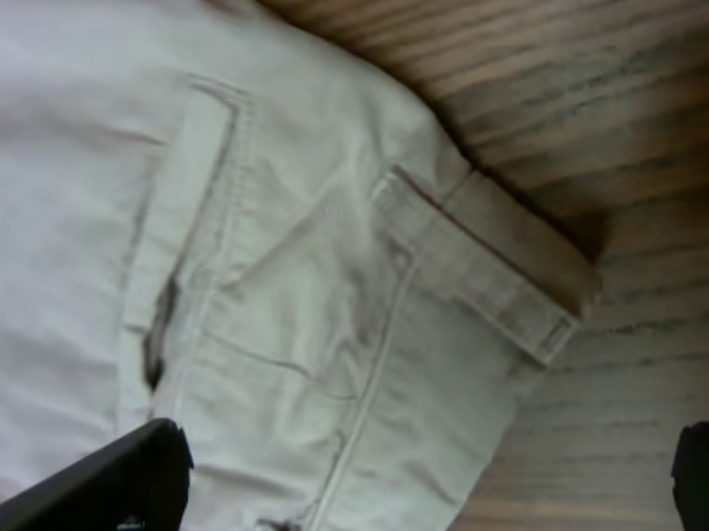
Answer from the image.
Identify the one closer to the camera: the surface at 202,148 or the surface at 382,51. surface at 382,51
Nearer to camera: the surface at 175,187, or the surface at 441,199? surface at 441,199
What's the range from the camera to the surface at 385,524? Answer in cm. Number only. 18.4
